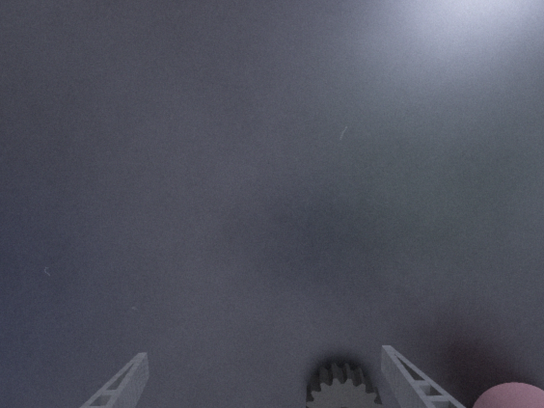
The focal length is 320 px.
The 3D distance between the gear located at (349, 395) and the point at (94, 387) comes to 0.203 meters.
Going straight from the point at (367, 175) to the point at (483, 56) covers 0.097 meters.
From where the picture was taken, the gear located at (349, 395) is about 0.209 meters away.
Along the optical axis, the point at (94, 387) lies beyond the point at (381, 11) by 0.048 meters.
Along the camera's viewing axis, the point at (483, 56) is 0.200 meters out.
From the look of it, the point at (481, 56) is 0.200 meters from the camera.
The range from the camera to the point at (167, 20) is 0.222 meters.
